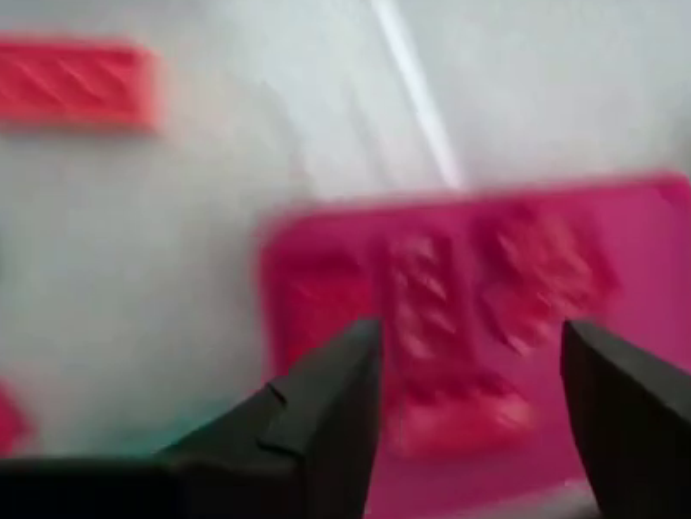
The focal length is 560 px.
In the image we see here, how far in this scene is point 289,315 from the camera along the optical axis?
0.867 ft

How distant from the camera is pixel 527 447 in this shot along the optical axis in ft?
0.92

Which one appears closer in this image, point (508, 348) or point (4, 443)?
point (4, 443)

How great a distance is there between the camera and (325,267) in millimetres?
264

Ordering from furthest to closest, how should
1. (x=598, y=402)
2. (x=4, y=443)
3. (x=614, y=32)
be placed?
(x=614, y=32) → (x=4, y=443) → (x=598, y=402)

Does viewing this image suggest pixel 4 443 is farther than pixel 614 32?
No

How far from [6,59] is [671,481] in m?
0.26

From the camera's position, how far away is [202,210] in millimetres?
263

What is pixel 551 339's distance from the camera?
0.28 m

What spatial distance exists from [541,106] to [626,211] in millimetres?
71

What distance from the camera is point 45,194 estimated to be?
25.6cm

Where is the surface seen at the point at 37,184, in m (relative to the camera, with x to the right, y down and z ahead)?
(-0.128, -0.032, 0.255)

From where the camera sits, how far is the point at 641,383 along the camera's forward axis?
0.245 ft

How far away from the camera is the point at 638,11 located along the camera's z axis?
0.28m

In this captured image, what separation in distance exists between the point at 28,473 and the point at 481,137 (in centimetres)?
26.2

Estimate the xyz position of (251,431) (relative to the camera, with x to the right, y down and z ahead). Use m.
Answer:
(-0.010, 0.019, 0.065)

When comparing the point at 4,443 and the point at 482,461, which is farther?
the point at 482,461

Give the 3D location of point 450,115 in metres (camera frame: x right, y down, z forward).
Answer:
(0.052, -0.071, 0.271)

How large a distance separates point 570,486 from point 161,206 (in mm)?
252

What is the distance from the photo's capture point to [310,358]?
8.6 centimetres

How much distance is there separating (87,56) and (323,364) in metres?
0.20

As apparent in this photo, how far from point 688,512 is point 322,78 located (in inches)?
9.30

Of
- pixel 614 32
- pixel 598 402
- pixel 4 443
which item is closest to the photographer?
pixel 598 402
